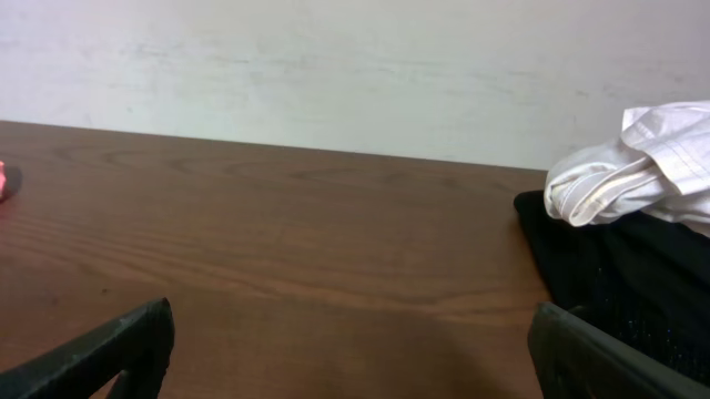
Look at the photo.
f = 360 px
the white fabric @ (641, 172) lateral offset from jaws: 222 mm to the right
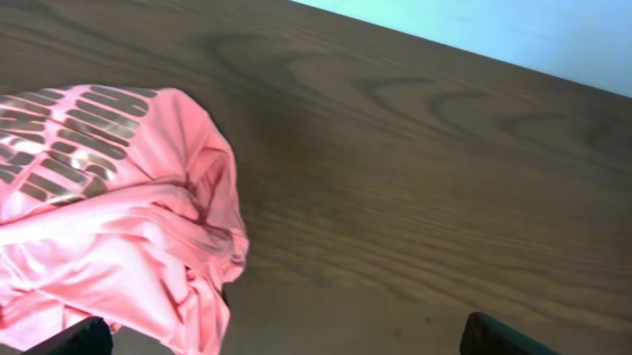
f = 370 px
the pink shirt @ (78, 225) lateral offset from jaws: 166 mm to the left
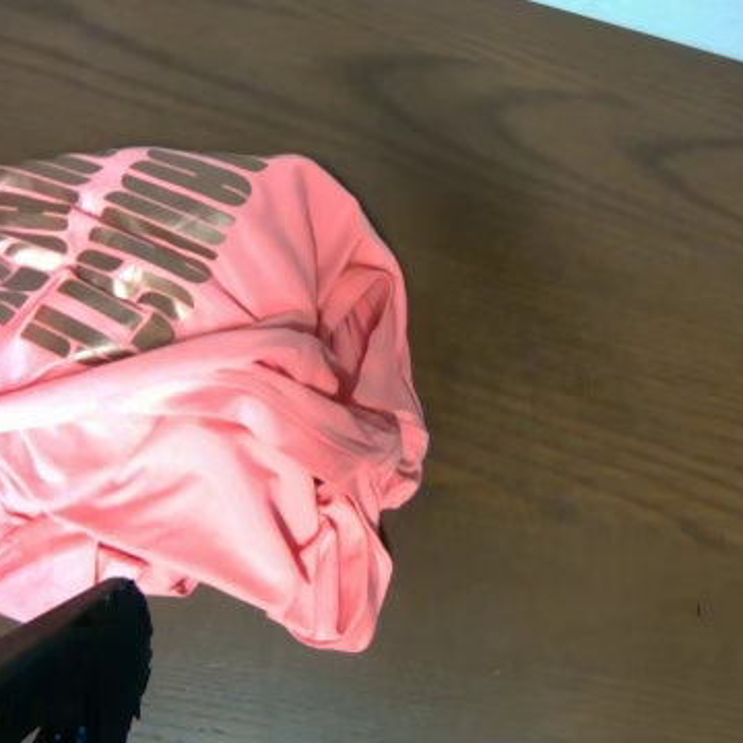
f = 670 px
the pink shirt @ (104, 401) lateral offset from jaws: 160 mm to the left
